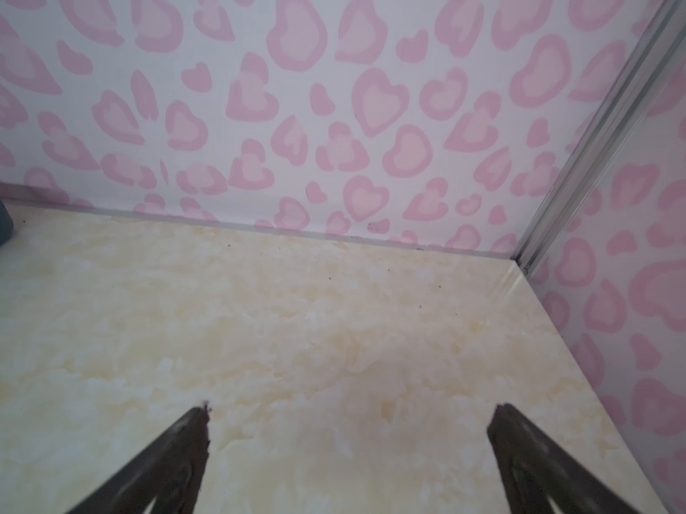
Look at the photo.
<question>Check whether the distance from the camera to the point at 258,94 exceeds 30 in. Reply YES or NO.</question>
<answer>NO</answer>
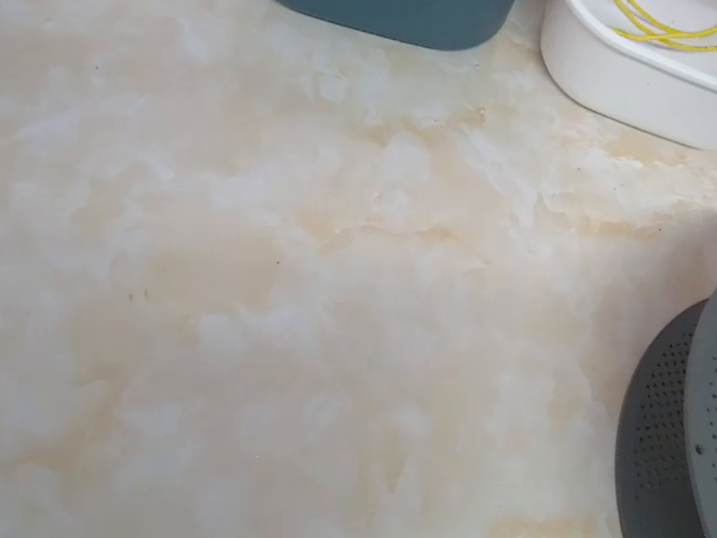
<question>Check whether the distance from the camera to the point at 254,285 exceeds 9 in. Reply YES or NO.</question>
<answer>YES</answer>
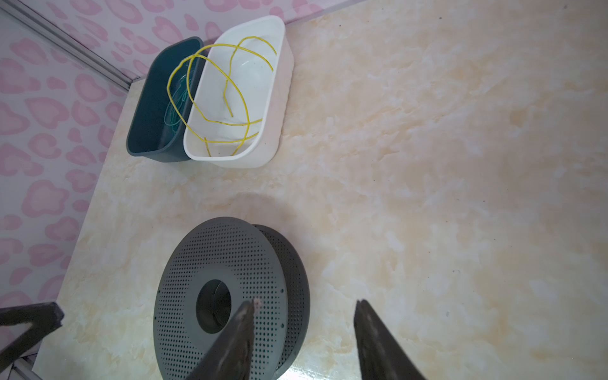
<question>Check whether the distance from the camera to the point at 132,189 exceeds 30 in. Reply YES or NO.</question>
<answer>NO</answer>
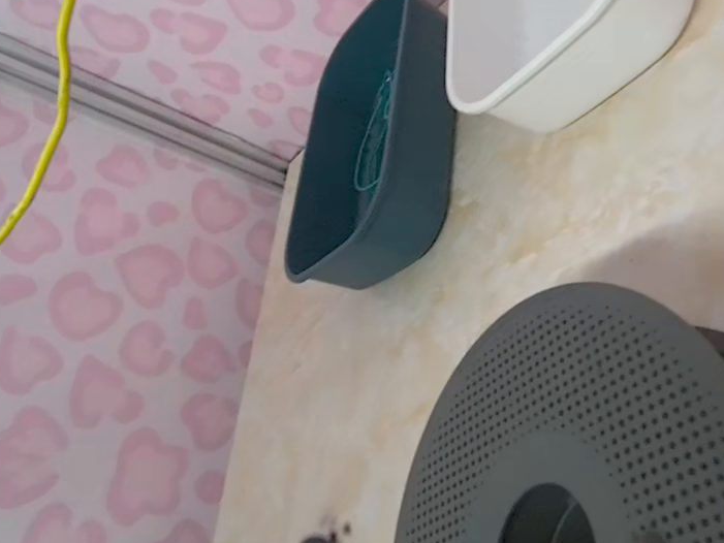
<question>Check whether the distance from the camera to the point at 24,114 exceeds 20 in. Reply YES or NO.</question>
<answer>YES</answer>
